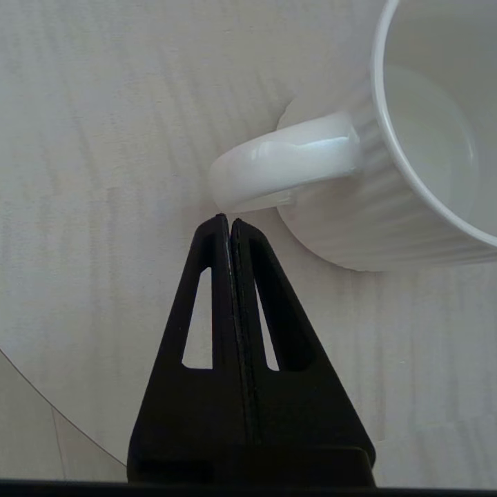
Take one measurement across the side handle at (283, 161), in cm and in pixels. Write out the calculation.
Physical size ≈ 1.7 cm
Edges: (272, 131), (294, 188)
Size in pixels = √((294 - 272)² + (188 - 131)²) = 61 px
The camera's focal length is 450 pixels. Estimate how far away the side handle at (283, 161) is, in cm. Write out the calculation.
Distance from the camera = focal length × physical size / size in pixels = 450 × 1.7 / 61 = 12.5 cm
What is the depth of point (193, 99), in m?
0.205
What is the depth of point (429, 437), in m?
0.206
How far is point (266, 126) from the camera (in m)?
0.209
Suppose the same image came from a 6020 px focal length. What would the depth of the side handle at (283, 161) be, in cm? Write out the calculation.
Distance from the camera = focal length × physical size / size in pixels = 6020 × 1.7 / 61 = 167.8 cm
